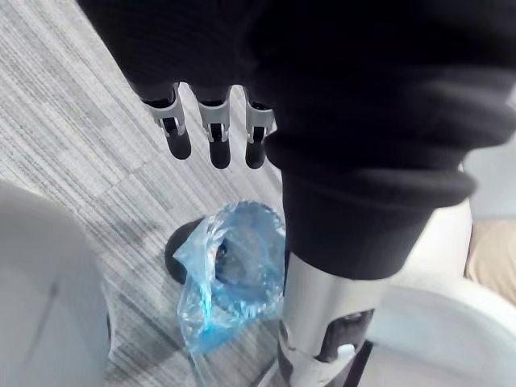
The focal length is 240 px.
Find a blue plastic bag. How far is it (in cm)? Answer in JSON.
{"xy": [231, 255], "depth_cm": 63.5}
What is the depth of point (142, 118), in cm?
60.5
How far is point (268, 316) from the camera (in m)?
0.47
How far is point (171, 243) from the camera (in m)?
0.62
